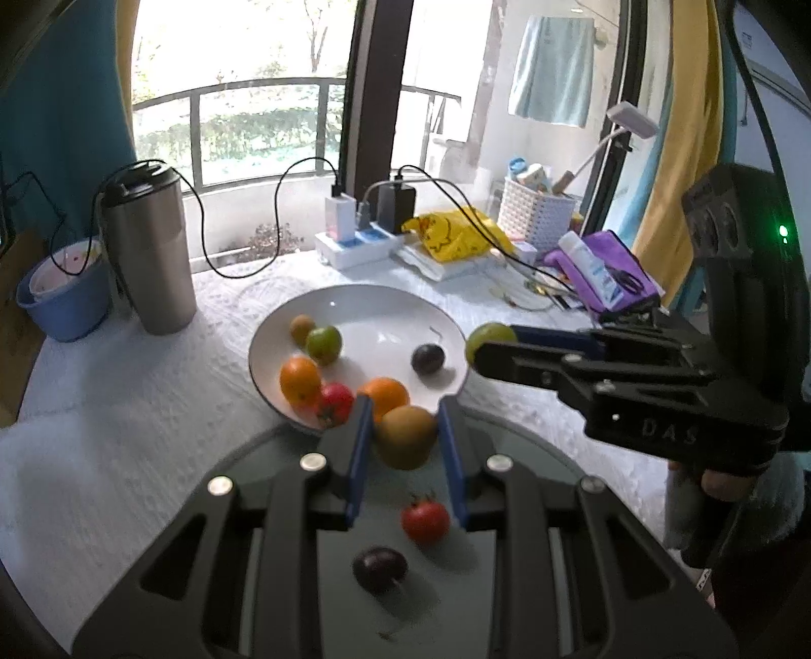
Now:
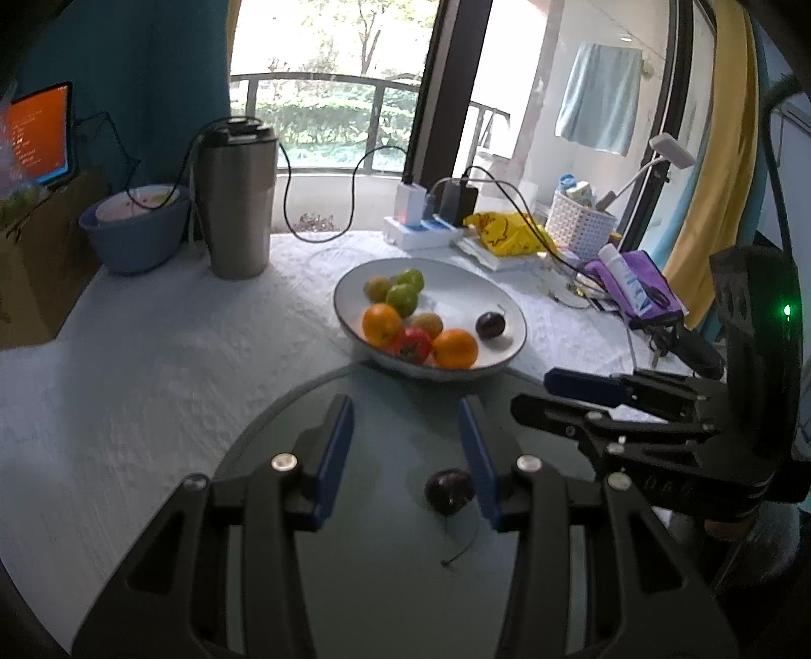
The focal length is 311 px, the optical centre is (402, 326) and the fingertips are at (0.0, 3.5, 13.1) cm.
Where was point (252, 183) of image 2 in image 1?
[158, 234]
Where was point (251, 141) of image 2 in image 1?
[147, 191]
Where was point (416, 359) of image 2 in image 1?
[335, 424]
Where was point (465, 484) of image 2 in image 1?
[393, 564]
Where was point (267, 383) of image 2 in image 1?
[196, 456]
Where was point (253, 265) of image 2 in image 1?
[179, 316]
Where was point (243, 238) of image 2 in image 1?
[162, 290]
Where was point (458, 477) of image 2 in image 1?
[385, 557]
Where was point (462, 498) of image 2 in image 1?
[391, 578]
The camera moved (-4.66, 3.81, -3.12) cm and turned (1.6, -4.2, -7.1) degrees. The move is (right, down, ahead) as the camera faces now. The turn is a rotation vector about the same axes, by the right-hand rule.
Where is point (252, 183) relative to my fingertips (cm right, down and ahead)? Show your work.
Same point in image 1: (158, 234)
Lens distortion: too large to triangulate
Depth by eye ≈ 25.1 cm
Right of the camera ≈ -14.5 cm
Down from the camera ≈ -13.8 cm
From the fingertips = (right, down, depth) - fingertips = (-14.5, -13.8, 25.1) - (0.0, 3.5, 13.1) = (-14.5, -17.3, 12.0) cm
Would closing now pinch that exact spot? no
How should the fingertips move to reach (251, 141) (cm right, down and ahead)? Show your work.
Same point in image 1: (147, 191)
Lens distortion: too large to triangulate
Depth by eye ≈ 22.3 cm
Right of the camera ≈ -13.9 cm
Down from the camera ≈ -17.0 cm
From the fingertips = (right, down, depth) - fingertips = (-13.9, -17.0, 22.3) - (0.0, 3.5, 13.1) = (-13.9, -20.5, 9.2) cm
Would closing now pinch that exact spot? no
